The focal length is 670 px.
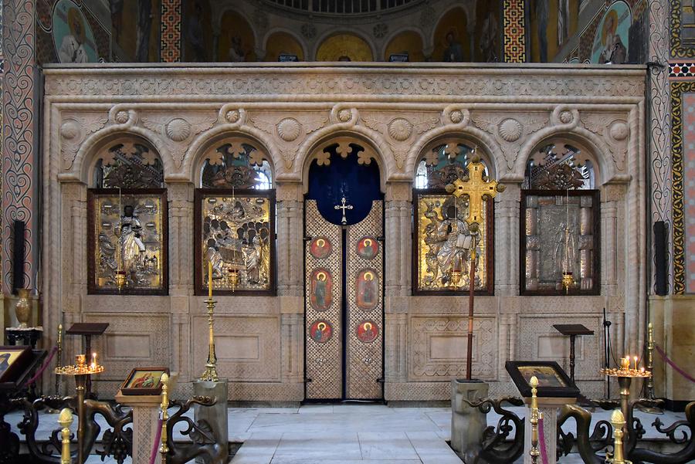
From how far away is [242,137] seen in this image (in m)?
9.26

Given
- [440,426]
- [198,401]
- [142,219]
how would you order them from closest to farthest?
1. [198,401]
2. [440,426]
3. [142,219]

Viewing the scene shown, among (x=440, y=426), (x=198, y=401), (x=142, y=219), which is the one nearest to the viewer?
(x=198, y=401)

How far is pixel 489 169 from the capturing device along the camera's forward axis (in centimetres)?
938

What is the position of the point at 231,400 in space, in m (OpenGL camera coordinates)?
(-1.58, -2.29, -9.05)

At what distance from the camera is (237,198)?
30.6 ft

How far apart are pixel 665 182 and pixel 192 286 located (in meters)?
6.54

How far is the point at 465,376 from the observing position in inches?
360

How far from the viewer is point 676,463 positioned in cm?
642

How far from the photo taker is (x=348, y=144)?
9445mm

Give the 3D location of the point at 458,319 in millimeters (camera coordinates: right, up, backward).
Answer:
(1519, -1196, -9141)

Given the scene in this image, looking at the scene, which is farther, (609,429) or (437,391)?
(437,391)

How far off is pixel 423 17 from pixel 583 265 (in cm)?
779

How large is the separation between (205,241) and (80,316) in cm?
195

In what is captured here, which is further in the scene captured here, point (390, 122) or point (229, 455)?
point (390, 122)

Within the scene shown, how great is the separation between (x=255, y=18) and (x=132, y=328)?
835 cm

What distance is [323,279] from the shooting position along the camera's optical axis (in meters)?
9.38

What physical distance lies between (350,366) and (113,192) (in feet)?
13.5

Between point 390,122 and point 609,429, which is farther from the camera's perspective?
point 390,122

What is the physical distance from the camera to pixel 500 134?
9172 millimetres

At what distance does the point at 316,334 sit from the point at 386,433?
87.2 inches

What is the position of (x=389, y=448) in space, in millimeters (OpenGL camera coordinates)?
(433, -2225, -6863)

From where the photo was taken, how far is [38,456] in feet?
21.9
